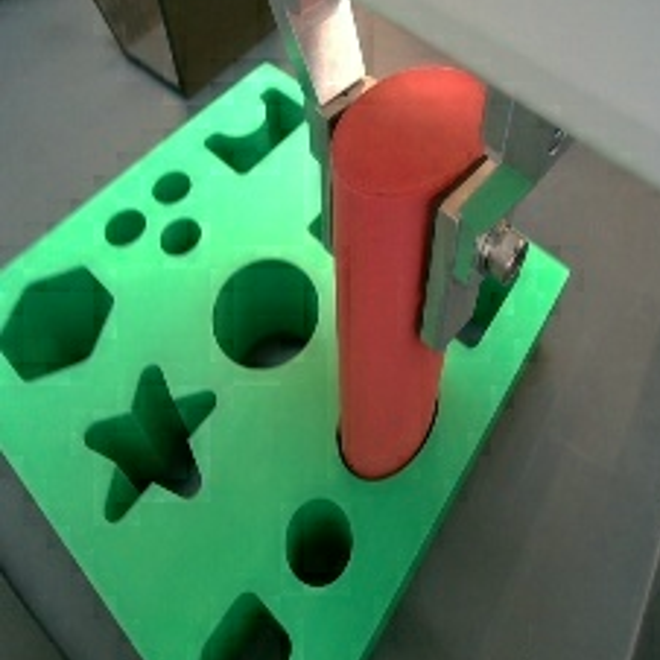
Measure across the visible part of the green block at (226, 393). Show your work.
True size ≈ 23.4 cm
Edge pixels: (23, 255), (431, 533)
Apparent size = √((431 - 23)² + (533 - 255)²) = 494 px
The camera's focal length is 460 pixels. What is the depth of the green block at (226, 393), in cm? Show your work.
Depth = focal length × true size / apparent size = 460 × 23.4 / 494 = 21.8 cm
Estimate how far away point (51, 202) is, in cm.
32.6
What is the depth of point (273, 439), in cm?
20.1
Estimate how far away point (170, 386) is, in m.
0.210
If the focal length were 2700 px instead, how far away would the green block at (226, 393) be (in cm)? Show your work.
Depth = focal length × true size / apparent size = 2700 × 23.4 / 494 = 127.9 cm
